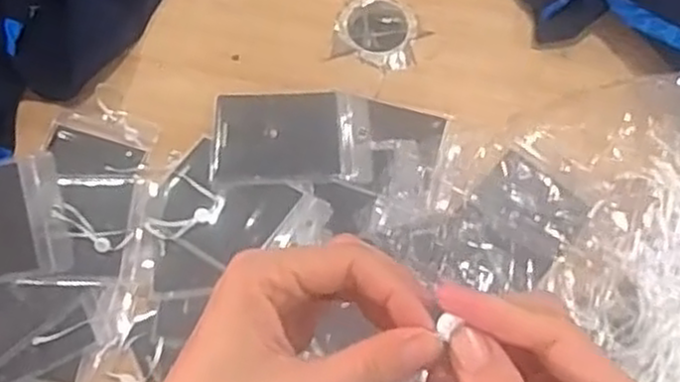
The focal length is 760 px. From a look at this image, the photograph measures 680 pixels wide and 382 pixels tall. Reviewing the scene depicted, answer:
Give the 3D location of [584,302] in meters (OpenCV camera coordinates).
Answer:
(0.172, 0.078, 0.560)

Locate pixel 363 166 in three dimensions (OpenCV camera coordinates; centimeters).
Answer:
(1.8, -2.0, 60.3)

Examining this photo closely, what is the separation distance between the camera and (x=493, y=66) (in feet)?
2.128

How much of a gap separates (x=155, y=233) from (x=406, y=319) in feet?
1.078

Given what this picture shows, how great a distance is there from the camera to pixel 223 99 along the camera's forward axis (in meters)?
0.627

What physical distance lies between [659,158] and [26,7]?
0.496m

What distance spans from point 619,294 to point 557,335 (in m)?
0.303

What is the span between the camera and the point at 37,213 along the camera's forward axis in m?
0.556

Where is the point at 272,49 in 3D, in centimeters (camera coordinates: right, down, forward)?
(-5.9, -12.3, 64.4)

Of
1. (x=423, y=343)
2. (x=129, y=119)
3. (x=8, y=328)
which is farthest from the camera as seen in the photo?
(x=129, y=119)

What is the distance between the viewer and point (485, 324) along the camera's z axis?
0.923 ft

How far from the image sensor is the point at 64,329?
54.5 centimetres

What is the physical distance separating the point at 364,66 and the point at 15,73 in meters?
0.285

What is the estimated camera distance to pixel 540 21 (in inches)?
25.71

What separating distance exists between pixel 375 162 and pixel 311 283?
1.058 ft

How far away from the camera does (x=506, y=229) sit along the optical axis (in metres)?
0.581

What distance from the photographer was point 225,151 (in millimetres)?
609

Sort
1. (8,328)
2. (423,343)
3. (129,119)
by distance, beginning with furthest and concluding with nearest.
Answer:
(129,119) > (8,328) > (423,343)

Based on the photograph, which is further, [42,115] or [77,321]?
[42,115]

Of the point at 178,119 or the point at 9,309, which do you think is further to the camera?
the point at 178,119

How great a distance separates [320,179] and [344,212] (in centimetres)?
3.8

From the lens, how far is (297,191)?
1.938 ft
